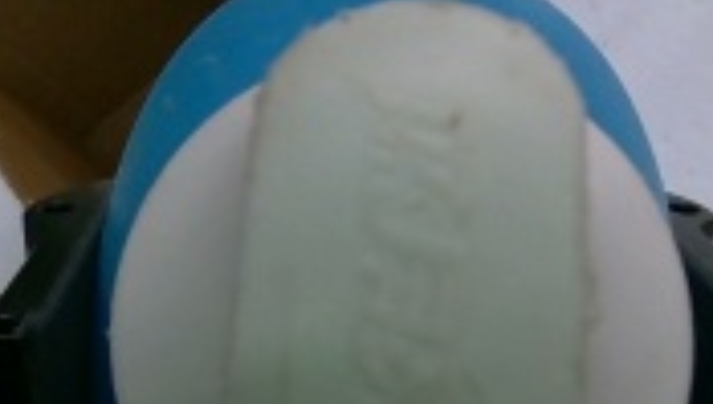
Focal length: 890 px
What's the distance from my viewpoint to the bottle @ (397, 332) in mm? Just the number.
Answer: 62
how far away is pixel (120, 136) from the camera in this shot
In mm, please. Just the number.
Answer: 416
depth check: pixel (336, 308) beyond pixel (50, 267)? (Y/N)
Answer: N
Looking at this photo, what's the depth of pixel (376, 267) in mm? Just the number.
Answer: 62
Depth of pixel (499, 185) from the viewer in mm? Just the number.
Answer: 63
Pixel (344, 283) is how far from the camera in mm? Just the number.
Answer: 62
